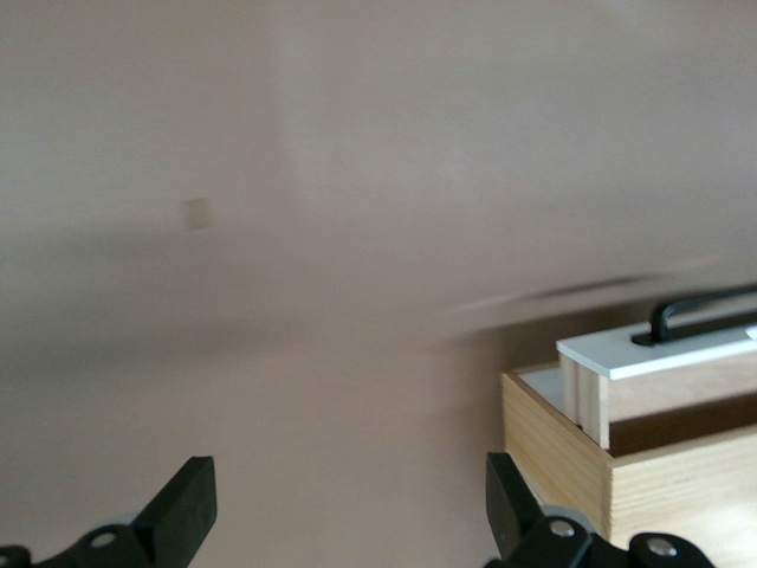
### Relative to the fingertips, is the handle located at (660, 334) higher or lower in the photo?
Higher

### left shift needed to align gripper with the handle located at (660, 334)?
No

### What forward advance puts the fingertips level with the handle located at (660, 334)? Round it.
9 in

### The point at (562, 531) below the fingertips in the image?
Yes

